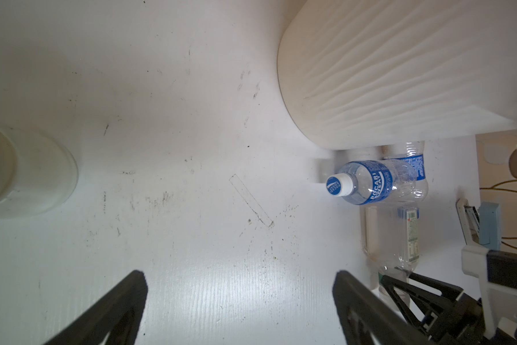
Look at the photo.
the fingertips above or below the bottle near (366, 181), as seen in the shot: below
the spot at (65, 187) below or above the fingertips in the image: above
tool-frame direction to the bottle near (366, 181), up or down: down
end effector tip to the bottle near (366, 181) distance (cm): 25.0
